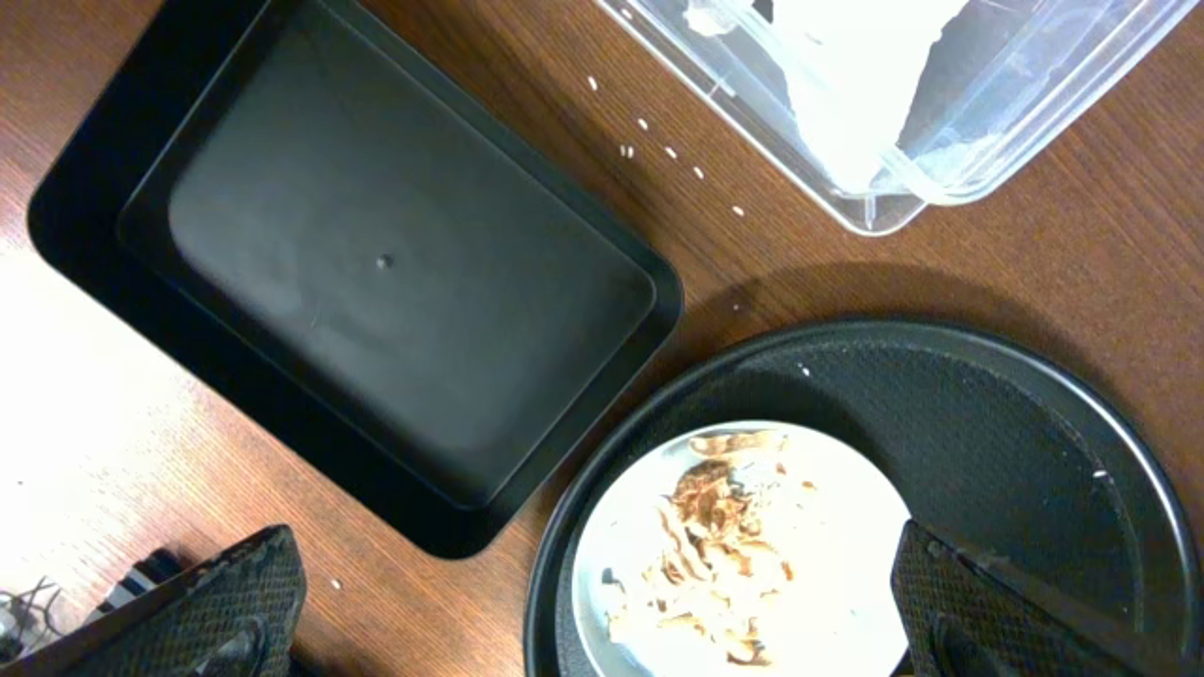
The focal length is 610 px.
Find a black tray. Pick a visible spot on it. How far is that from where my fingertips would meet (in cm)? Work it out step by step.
Where the fingertips would meet: at (596, 556), depth: about 9.5 cm
Black tray: at (294, 205), depth: about 32.2 cm
Forward = object depth - fingertip depth = 32.2 - 9.5 = 22.7 cm
Right of the fingertips: about -16.3 cm
Down from the fingertips: about -10.5 cm
Total distance = sqrt(forward^2 + right^2 + down^2) = sqrt(22.7^2 + (-16.3)^2 + (-10.5)^2) = 29.9 cm
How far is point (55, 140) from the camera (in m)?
0.32
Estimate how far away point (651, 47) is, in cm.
30.9
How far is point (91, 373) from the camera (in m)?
0.34
